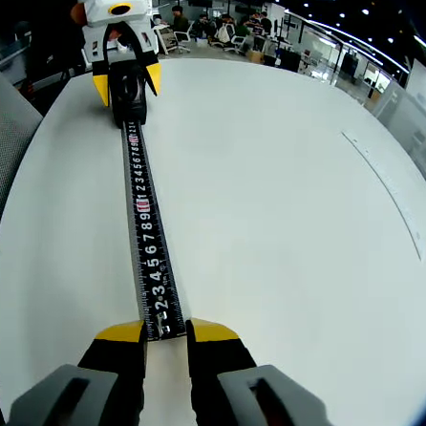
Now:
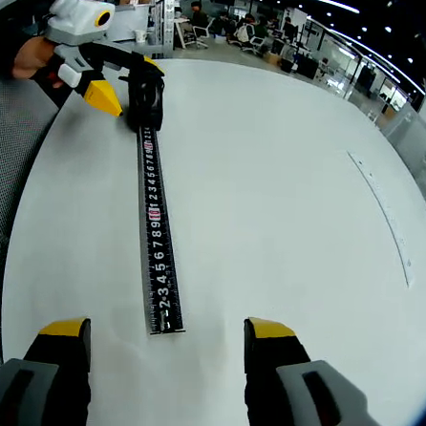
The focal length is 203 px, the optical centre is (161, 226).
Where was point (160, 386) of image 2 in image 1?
[163, 398]
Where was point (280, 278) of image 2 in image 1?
[289, 265]
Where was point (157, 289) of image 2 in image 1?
[151, 288]
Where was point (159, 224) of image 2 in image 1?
[148, 216]
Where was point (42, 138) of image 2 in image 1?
[28, 145]
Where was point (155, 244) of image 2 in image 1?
[145, 237]
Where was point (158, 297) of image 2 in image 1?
[153, 297]
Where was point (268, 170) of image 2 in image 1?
[263, 154]
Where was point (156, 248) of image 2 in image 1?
[147, 242]
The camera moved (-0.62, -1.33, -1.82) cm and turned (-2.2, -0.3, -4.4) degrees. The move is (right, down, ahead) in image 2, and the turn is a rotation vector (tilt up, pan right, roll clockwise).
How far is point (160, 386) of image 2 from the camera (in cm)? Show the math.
In image 1: (163, 398)
Lens distortion: too large to triangulate
Depth ~ 12.3 cm
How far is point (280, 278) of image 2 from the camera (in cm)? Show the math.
In image 1: (289, 265)
Lens distortion: too large to triangulate
Depth ~ 16.2 cm
